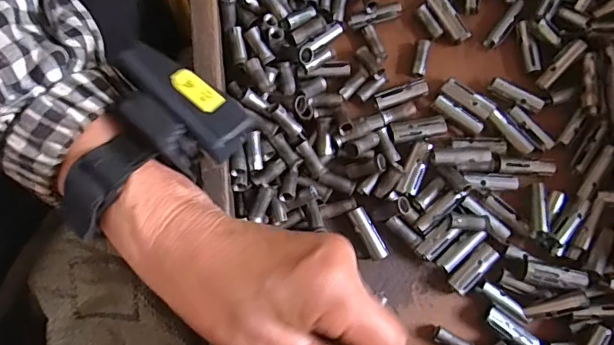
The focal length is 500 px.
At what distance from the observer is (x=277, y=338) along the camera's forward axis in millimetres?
212

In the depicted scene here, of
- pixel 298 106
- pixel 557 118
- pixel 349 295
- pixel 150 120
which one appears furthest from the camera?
pixel 557 118

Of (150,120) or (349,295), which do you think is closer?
(349,295)

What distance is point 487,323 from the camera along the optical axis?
33.5 cm

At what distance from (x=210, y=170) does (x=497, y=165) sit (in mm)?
194

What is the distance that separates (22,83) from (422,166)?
0.798 feet

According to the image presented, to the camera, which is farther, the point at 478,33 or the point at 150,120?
the point at 478,33

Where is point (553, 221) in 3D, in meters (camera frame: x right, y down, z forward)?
(0.160, 0.032, 0.335)

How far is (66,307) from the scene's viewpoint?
319mm

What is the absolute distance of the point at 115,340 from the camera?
0.327m

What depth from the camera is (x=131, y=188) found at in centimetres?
22.4

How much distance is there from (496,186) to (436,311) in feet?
0.307

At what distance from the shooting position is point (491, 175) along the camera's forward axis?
0.343 meters

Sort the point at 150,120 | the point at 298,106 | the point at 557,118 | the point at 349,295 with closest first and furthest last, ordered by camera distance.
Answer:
the point at 349,295
the point at 150,120
the point at 298,106
the point at 557,118

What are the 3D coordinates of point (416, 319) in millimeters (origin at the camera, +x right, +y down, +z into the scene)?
(72, 98, 337)

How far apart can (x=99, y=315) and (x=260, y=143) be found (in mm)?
159

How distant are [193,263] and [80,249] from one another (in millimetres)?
153

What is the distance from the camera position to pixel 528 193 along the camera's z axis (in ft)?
1.124

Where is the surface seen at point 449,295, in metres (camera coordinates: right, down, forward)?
(0.095, 0.083, 0.340)

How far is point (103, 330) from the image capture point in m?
0.327

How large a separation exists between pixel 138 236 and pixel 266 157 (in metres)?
0.123

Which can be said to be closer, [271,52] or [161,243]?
[161,243]

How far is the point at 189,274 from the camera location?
21.5 centimetres
